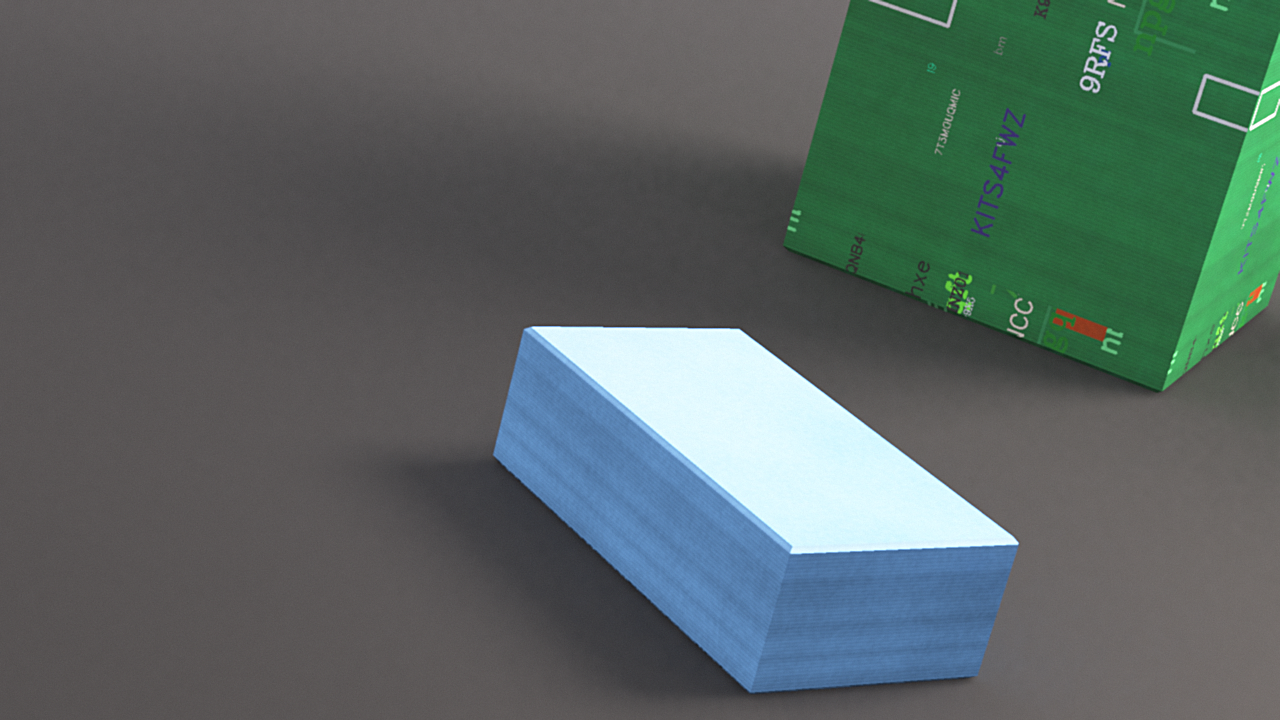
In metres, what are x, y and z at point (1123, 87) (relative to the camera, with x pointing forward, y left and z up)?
(0.462, -0.075, 0.042)

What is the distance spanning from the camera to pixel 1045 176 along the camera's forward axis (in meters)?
0.470

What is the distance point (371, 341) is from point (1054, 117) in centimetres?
12.3

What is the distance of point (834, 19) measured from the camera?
2.168 feet

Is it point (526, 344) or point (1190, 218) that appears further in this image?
point (1190, 218)

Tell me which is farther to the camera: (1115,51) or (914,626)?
(1115,51)

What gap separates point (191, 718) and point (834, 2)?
0.405 meters

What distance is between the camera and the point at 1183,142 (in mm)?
459

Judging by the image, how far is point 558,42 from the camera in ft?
1.915

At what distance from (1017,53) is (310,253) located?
0.385ft

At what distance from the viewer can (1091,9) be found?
1.513 ft

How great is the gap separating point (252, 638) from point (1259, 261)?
9.54 inches

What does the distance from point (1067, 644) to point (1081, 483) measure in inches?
2.29

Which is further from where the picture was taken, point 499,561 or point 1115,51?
point 1115,51

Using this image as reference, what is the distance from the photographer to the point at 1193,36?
0.455 meters

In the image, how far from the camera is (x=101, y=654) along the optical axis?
1.009 feet

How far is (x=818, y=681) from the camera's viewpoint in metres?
0.340

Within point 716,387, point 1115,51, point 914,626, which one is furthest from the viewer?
point 1115,51

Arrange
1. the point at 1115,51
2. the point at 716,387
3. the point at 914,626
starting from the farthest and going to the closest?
the point at 1115,51 > the point at 716,387 > the point at 914,626

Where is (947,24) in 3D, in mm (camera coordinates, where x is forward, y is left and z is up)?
(472, -49, 53)

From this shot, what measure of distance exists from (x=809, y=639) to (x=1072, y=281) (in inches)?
5.97

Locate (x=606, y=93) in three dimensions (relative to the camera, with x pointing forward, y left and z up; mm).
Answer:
(557, 6, 50)

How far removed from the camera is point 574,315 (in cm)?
43.9
